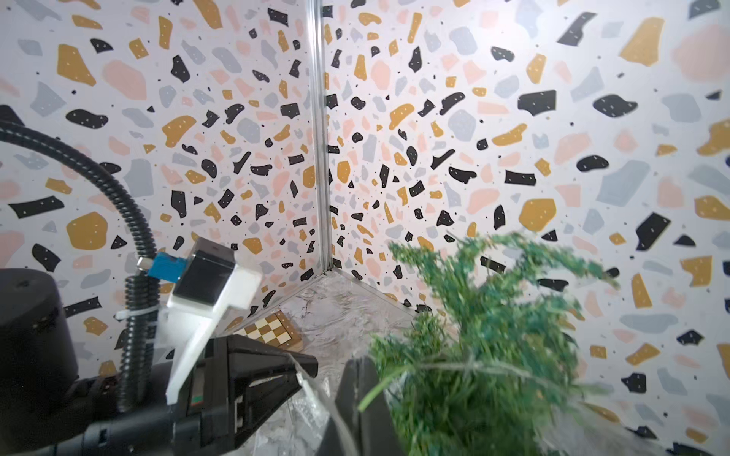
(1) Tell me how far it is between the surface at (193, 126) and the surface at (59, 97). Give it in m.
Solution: roughly 0.188 meters
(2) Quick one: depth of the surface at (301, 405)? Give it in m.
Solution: Roughly 0.494 meters.
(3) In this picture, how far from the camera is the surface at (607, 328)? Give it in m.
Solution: I'd estimate 0.462 meters.
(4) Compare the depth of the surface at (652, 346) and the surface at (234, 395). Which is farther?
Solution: The surface at (652, 346).
